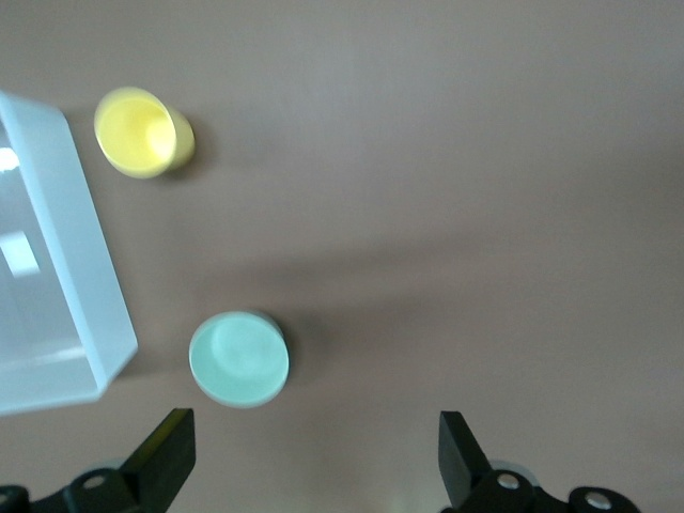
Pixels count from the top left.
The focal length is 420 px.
Give the depth of the point at (x=627, y=343) relative to the camera. No need to be exact.
Answer:
53 cm
Let me know the depth of the point at (x=439, y=150). No need to be exact.
Answer:
47 cm
What's the depth to the point at (x=449, y=103)? No need to be exact.
Answer:
46 cm
How far is the point at (x=167, y=53) from where the picture was taken? No need to be exact.
Answer:
45 cm
Please estimate how far the point at (x=448, y=262) lies from the point at (x=627, y=343). No need to be exact.
Answer:
27 cm
How far from the camera would you say the point at (x=601, y=153) is? No need to be exact.
Answer:
47 cm
How far are the point at (x=90, y=347) and the point at (x=601, y=153) from each other? No need to be exact.
Answer:
61 cm
